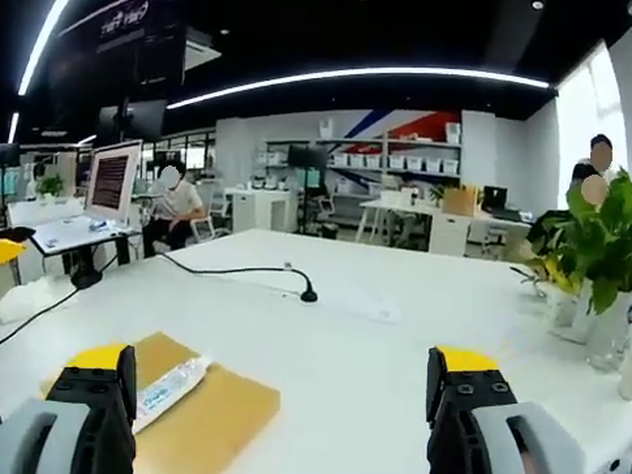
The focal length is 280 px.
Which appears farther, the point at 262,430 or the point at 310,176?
the point at 310,176

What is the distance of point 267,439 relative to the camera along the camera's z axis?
0.753 feet

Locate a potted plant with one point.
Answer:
[606, 246]

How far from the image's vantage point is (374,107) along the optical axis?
4.948m

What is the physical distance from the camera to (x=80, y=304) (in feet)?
1.333

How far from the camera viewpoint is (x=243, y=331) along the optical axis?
0.441 m

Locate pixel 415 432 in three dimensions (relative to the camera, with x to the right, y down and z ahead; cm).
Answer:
(11.9, 22.1, 24.0)

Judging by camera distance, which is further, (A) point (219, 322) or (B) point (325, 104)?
(B) point (325, 104)

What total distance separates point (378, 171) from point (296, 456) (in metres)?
5.151

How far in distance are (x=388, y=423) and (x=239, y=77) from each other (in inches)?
188.96

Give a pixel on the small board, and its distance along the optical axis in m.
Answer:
[211,425], 0.210 m

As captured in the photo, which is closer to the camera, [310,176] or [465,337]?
[465,337]

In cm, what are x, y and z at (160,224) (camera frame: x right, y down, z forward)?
(-145.4, -10.8, 230.3)

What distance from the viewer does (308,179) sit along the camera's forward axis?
4.118 meters

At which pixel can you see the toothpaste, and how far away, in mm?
(170,386), 231 mm

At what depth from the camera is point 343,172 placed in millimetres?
5310

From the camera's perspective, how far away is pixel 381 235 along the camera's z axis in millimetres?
4154

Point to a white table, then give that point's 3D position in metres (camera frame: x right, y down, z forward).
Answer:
(365, 344), at (0.085, 0.178, 0.429)

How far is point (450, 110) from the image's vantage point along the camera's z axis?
14.225ft

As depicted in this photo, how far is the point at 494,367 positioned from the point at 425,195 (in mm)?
3526

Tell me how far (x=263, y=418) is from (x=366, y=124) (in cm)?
548.6
